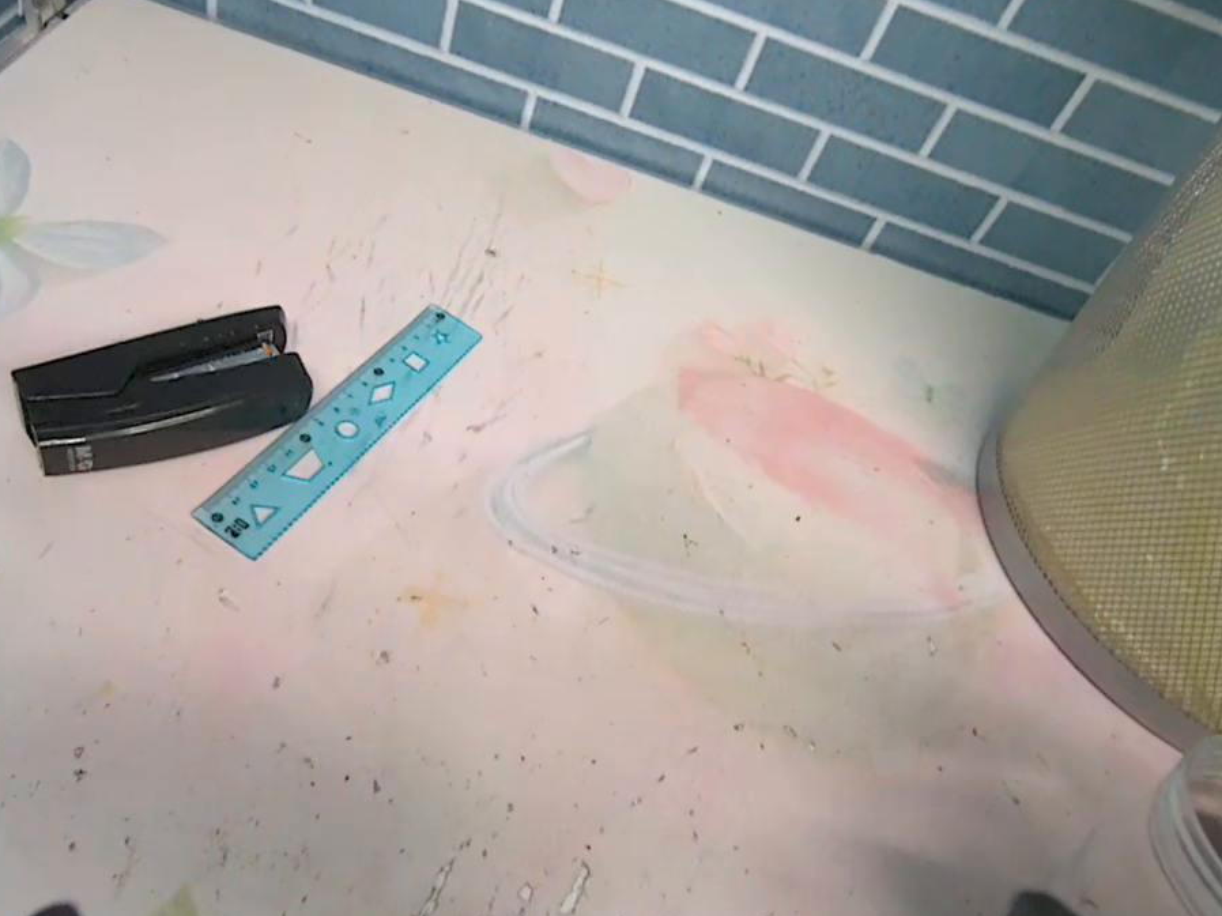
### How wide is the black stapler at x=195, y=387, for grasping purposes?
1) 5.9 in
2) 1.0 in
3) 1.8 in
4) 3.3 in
3)

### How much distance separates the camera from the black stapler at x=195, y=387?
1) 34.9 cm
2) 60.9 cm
1)

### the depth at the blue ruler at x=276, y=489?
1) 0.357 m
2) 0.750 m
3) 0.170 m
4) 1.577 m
1)

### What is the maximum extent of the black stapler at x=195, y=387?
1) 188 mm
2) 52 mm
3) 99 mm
3)

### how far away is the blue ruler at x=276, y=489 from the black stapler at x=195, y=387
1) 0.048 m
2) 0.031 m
1)

